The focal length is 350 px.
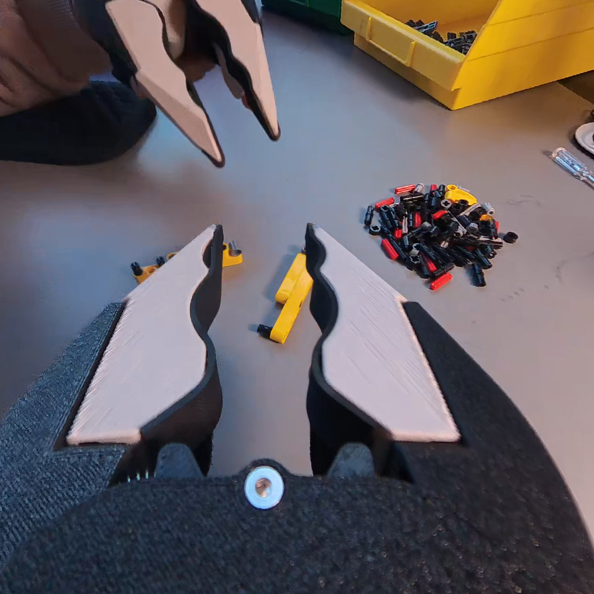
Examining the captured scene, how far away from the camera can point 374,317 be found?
0.300 ft

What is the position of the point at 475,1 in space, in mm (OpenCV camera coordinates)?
(239, -402, 452)

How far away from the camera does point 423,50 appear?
0.315 meters

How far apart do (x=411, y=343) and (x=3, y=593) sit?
0.079 meters

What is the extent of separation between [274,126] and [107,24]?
0.343 ft

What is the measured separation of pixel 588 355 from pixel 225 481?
0.731 ft

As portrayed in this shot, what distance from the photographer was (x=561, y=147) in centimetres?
29.4

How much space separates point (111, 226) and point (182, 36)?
143mm

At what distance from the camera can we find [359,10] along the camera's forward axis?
1.195 feet

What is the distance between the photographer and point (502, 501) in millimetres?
60

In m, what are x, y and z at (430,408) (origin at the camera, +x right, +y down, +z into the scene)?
(0.025, 0.021, 0.072)

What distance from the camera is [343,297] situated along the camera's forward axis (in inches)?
3.83

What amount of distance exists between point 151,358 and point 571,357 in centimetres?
22.0

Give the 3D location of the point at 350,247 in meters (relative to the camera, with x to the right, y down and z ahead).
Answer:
(0.036, -0.036, 0.242)

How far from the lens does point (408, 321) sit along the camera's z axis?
0.091m

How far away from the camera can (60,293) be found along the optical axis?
0.215 metres

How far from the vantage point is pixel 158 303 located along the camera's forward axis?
91 millimetres
